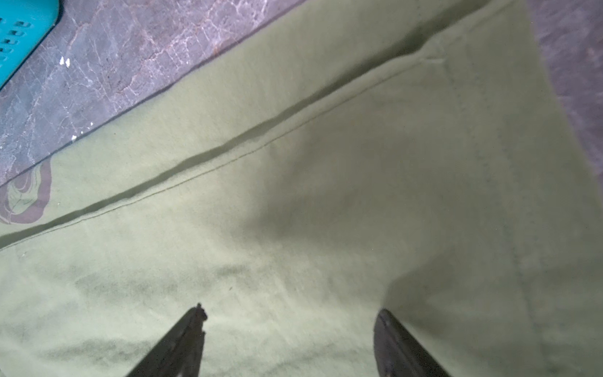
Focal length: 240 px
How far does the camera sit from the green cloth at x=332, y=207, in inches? 4.7
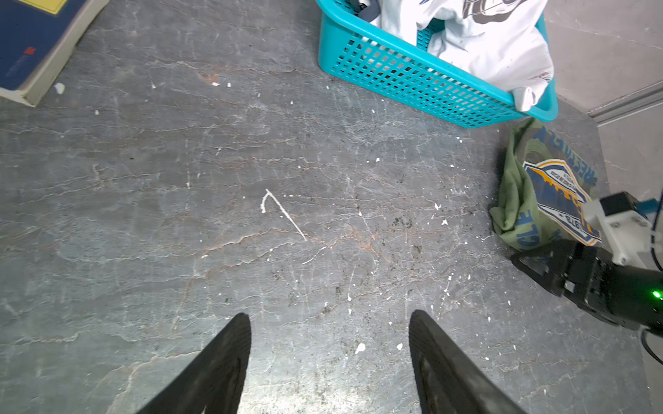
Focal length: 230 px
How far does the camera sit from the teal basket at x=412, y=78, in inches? 11.4
